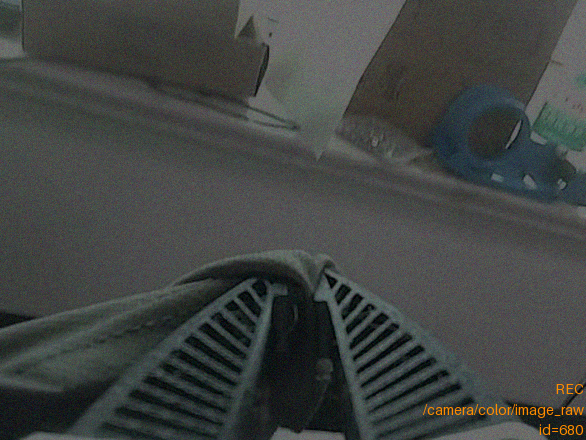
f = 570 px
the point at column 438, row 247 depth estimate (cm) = 59.7
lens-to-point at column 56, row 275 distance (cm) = 59.3
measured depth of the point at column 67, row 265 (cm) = 58.9
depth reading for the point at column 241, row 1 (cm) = 52.9
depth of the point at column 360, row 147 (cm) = 58.1
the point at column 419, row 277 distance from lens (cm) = 61.2
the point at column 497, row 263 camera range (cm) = 60.6
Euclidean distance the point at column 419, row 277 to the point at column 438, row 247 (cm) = 3.9
